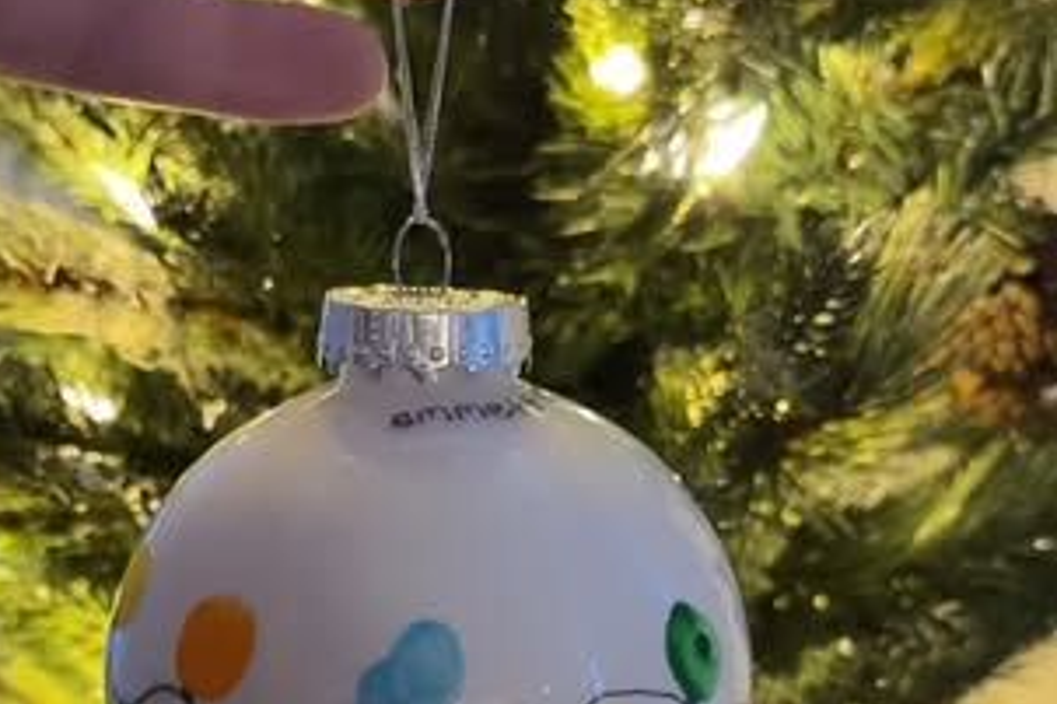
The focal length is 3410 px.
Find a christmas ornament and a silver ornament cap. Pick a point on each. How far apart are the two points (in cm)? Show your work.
Christmas ornament: at (425, 649), depth ≈ 42.0 cm
Silver ornament cap: at (425, 330), depth ≈ 44.4 cm
Difference across the image ≈ 4.2 cm
Depth difference = 44.4 - 42.0 = 2.4 cm
Distance = √(difference across the image² + depth difference²) = √(4.2² + 2.4²) = 4.8 cm
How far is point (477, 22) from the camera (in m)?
0.566
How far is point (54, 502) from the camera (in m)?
0.589
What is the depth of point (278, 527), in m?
0.430
